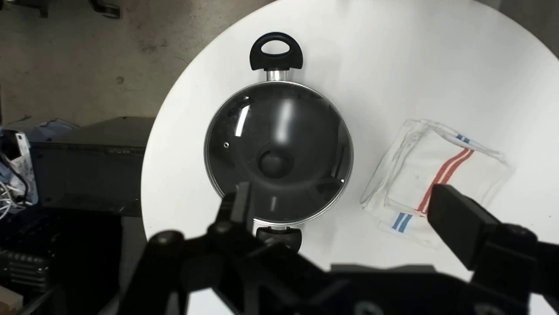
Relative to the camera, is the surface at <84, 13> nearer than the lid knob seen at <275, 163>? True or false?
false
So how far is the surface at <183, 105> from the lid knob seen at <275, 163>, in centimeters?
29.3 cm
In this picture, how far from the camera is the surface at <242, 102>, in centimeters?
56.4 cm
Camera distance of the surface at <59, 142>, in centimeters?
103.1 cm
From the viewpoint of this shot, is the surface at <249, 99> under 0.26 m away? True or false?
false
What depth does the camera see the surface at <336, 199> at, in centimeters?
51.4 cm
